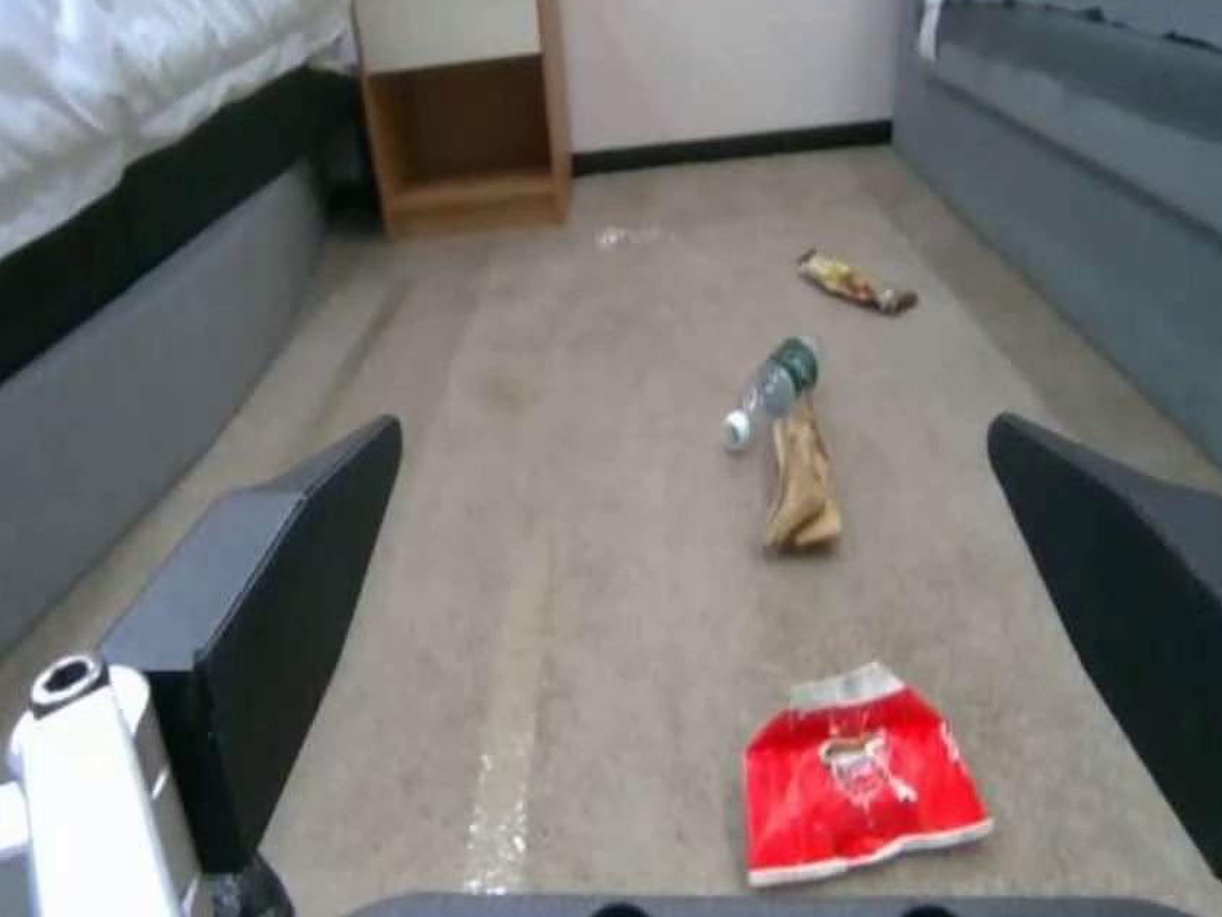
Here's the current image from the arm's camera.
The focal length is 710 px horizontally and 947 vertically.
**Question:** The length of the red-and-white snack packet located at x=857, y=772 is what (inches)?
**Answer:** 5.9

**Question:** For this image, determine the depth of the red-and-white snack packet located at x=857, y=772. (in inches)
**Answer:** 18.9

